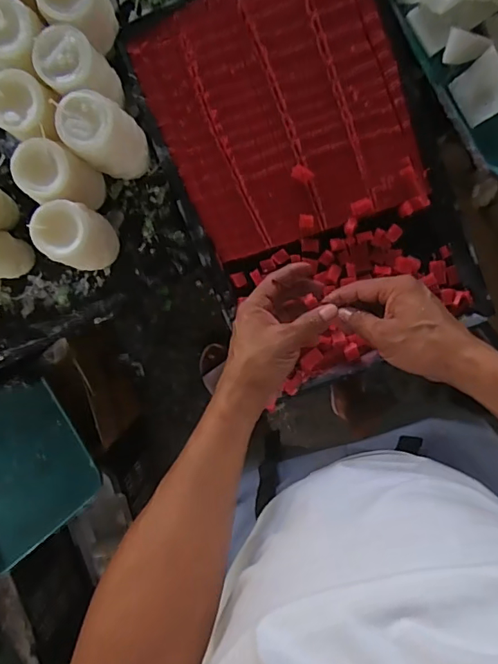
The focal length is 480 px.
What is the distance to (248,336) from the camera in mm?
445

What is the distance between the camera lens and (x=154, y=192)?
593 millimetres

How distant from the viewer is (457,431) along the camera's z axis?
570 mm

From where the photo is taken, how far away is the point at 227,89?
55.4 centimetres

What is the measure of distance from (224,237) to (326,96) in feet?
0.65

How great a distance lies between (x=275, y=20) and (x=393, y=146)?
0.640ft

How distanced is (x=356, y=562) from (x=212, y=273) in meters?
0.38

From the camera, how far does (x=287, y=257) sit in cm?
57.5

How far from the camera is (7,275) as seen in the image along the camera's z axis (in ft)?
1.92

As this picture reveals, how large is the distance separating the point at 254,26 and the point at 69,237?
320 millimetres

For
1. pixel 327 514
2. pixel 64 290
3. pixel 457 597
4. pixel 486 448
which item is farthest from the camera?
pixel 64 290

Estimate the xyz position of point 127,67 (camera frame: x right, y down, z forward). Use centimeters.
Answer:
(-14.2, -31.0, 55.6)

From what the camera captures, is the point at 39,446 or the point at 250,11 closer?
the point at 250,11

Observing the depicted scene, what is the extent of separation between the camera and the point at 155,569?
0.34m

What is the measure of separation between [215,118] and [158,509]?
43.4 centimetres

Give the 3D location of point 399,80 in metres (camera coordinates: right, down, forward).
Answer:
(0.170, -0.284, 0.536)

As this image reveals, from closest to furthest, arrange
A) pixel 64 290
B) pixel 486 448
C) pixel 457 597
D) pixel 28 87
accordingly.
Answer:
pixel 457 597 < pixel 28 87 < pixel 486 448 < pixel 64 290

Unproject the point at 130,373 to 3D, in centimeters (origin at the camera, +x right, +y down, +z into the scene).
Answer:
(-33.9, 11.9, 136.3)

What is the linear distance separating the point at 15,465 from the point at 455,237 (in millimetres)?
1077

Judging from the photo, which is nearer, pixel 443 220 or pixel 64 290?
pixel 443 220

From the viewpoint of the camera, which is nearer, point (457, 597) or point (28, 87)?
point (457, 597)

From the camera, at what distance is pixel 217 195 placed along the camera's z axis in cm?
57.0

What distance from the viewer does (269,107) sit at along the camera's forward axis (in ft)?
1.81
